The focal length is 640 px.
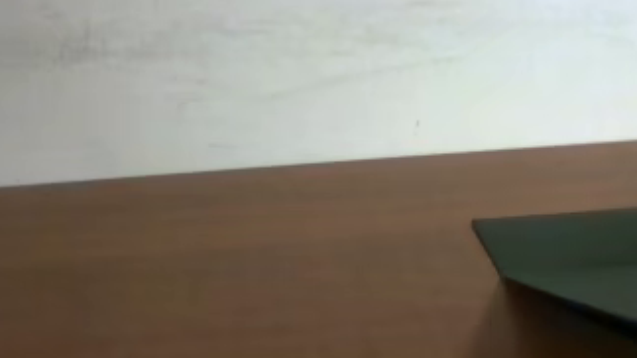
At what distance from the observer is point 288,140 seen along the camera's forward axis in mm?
633

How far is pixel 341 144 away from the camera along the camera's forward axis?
0.640m

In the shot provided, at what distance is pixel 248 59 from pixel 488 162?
0.822ft

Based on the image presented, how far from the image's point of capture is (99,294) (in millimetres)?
442

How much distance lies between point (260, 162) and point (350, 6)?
0.169 m

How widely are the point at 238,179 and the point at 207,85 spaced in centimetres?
9.1

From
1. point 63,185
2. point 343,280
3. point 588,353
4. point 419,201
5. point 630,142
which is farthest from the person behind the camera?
point 630,142

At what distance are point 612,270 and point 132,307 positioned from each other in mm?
333

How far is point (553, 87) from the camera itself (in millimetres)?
636

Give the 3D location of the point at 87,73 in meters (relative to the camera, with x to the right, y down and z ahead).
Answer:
(-0.207, -0.093, 0.589)

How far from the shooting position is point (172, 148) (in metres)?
0.623

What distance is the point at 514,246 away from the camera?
479 mm

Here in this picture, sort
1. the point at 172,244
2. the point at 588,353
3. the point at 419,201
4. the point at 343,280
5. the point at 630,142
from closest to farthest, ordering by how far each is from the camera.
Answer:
the point at 588,353 < the point at 343,280 < the point at 172,244 < the point at 419,201 < the point at 630,142

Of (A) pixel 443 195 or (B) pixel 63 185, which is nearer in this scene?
(A) pixel 443 195

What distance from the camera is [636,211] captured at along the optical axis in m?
0.521

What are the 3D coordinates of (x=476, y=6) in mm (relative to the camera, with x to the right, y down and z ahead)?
(146, -157, 600)

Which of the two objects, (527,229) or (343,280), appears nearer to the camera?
(343,280)

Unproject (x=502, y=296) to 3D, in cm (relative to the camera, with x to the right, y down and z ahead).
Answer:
(12.4, 7.9, 42.2)

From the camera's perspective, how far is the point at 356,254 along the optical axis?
0.477 metres

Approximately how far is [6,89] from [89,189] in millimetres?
112

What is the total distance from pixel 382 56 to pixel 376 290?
260mm

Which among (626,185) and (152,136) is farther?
(152,136)

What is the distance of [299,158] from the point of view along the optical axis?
2.103 feet
